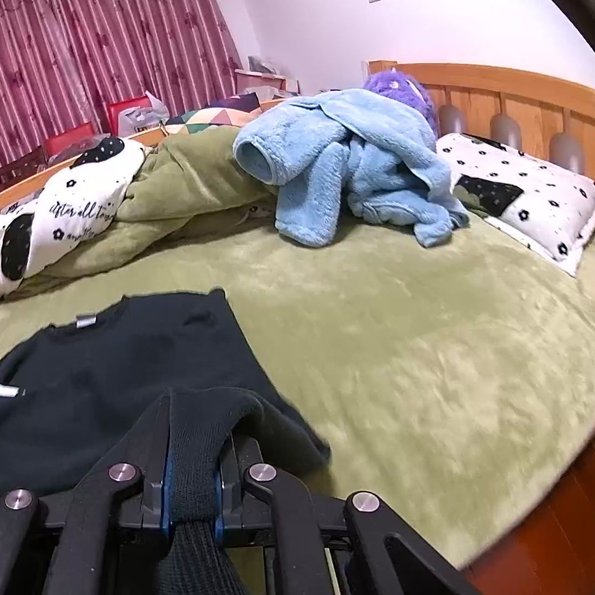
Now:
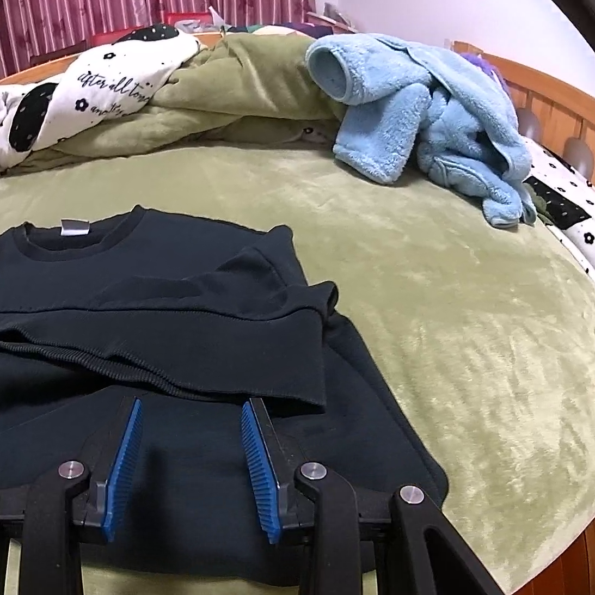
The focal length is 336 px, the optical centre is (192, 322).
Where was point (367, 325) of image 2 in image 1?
[311, 383]
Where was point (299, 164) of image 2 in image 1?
[249, 247]
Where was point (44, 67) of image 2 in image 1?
[14, 190]
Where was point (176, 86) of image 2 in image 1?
[133, 201]
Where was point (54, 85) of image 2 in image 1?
[30, 216]
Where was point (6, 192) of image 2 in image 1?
[11, 319]
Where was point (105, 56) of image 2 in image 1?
[68, 184]
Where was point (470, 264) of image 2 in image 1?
[400, 298]
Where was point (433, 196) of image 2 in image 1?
[368, 240]
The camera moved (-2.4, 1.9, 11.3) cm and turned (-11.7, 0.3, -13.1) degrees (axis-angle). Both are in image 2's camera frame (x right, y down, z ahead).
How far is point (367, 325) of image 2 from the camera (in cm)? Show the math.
In image 1: (311, 383)
Lens distortion: too large to triangulate
Estimated depth ≈ 24.8 cm
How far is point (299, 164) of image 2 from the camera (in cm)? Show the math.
In image 1: (249, 247)
Lens distortion: too large to triangulate
Estimated depth ≈ 50.9 cm
